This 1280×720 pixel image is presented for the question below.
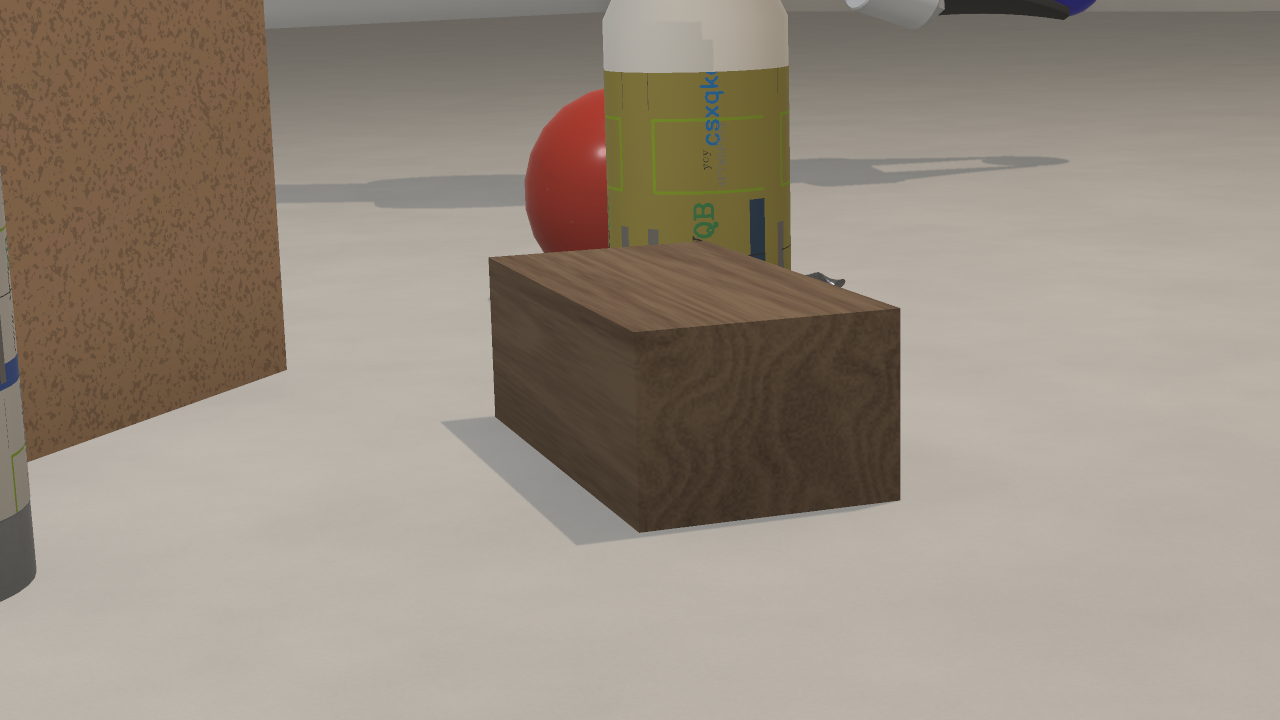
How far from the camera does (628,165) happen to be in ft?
1.79

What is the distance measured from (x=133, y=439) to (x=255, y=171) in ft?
0.32

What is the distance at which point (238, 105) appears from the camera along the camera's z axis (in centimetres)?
53.9

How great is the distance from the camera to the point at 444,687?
0.31 m

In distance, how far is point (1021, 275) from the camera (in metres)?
0.70

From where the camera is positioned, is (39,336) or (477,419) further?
(477,419)

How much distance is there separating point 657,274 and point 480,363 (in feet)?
0.41

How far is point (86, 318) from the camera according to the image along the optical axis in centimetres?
48.5

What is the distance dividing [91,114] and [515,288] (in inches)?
4.50

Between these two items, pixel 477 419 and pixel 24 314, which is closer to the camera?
pixel 24 314

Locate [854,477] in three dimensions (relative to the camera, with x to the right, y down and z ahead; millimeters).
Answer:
(45, 25, 410)

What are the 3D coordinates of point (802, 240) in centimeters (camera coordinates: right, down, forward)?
(6.6, -4.9, 80.0)

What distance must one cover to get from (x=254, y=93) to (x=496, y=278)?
0.351 feet

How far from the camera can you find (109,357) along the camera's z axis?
1.621 feet

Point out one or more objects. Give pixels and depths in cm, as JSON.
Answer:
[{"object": "block", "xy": [698, 382], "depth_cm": 39.5}]

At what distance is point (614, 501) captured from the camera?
410 mm

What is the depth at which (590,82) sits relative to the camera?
1.90 meters
